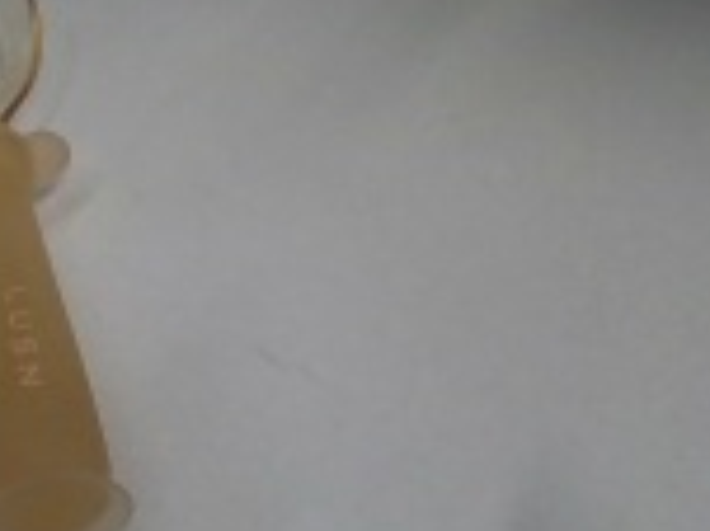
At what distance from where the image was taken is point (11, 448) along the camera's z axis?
12.8cm

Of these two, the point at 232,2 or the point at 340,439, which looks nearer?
the point at 340,439

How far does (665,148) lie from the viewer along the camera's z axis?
232 mm

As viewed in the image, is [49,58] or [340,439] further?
[49,58]

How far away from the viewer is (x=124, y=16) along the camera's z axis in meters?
0.23

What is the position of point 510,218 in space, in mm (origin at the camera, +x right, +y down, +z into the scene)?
(30, -9, 205)

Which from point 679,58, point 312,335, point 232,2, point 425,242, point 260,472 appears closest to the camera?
point 260,472

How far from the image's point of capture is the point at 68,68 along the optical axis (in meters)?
0.21

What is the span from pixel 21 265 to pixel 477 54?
5.11 inches

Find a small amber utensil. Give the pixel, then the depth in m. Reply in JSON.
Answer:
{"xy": [11, 321], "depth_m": 0.142}

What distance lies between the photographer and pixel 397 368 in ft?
0.56

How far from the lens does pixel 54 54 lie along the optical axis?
21.3cm

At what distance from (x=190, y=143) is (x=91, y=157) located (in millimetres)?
20

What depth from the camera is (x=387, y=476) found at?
15.6 centimetres

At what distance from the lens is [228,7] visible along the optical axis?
23.7 cm

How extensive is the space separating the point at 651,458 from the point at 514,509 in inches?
1.09

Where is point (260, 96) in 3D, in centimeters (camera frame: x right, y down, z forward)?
(-2.0, -3.5, 21.7)

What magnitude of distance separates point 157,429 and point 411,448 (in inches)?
1.58
